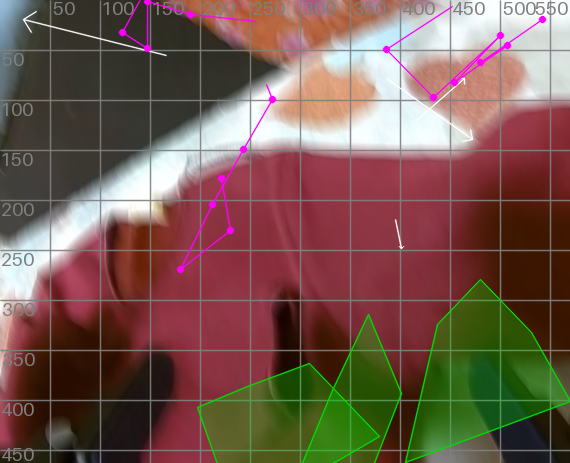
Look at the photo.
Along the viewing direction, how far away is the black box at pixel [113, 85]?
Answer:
15.4 in
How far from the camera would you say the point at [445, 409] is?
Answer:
5.8 in
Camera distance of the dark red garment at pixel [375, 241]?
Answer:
7.4 in
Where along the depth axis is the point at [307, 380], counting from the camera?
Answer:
6.7 in
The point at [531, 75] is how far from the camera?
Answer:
8.3 in
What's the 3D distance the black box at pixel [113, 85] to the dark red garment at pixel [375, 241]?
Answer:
14.2 in
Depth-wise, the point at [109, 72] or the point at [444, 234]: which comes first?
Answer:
the point at [444, 234]
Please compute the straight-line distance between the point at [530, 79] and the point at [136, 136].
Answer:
16.4 in
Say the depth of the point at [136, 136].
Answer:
17.3 in
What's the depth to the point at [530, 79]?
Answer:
8.2 in
